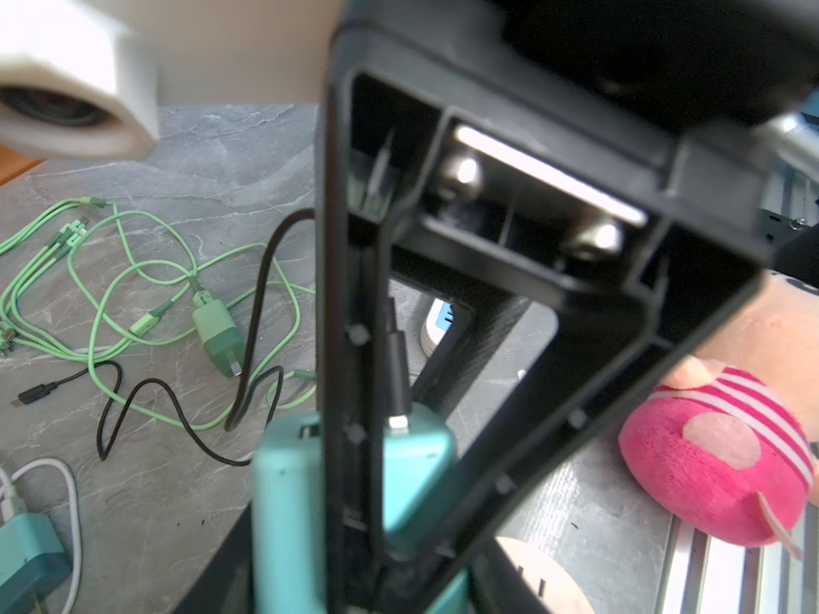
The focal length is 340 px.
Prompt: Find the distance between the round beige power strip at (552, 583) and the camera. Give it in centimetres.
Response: 19.8cm.

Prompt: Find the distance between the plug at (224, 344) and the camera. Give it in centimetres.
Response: 26.0cm.

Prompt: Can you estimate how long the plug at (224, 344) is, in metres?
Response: 0.077m.

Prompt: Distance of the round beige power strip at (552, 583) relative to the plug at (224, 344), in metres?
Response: 0.253m.

